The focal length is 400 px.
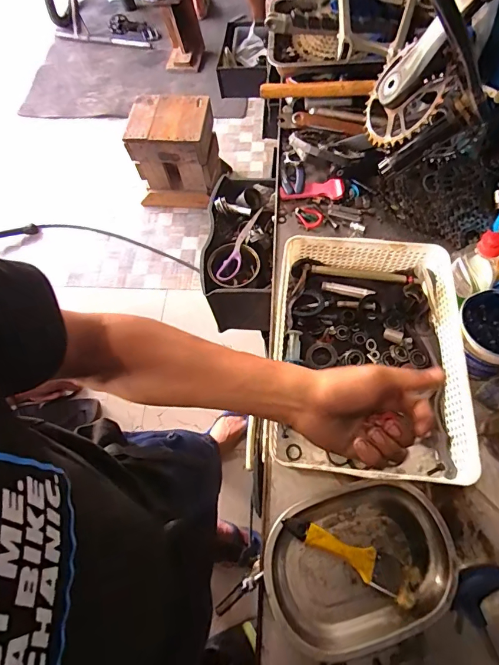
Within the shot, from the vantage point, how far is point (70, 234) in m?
1.768

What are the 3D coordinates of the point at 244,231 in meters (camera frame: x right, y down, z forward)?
(-0.010, -0.212, 0.805)

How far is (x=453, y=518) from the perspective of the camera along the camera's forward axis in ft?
1.785

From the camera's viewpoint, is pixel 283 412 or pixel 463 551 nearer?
pixel 283 412

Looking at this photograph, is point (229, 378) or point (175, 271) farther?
point (175, 271)

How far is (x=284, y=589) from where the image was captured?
0.499m

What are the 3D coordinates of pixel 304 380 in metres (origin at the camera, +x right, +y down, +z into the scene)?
(0.053, 0.043, 0.393)

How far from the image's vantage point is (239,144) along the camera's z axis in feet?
6.358

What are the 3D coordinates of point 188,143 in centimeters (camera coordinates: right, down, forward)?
(-22.7, -71.1, 143.3)

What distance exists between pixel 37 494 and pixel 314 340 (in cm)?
43.4

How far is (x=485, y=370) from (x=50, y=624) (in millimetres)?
537

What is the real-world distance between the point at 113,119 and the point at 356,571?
2228 mm

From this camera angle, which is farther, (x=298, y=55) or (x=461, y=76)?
(x=298, y=55)

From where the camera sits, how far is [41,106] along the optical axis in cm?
207.0

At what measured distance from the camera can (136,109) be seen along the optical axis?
1.474m

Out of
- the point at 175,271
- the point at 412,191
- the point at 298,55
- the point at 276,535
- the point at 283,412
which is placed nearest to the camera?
the point at 283,412

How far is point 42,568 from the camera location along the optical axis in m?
0.247

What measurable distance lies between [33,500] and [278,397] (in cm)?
21.5

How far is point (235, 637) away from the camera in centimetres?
115.5

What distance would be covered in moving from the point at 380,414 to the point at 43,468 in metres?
0.288

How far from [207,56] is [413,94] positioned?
2143mm

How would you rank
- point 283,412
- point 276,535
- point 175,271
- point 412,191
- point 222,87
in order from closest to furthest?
point 283,412
point 276,535
point 412,191
point 222,87
point 175,271

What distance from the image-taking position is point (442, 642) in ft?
1.637
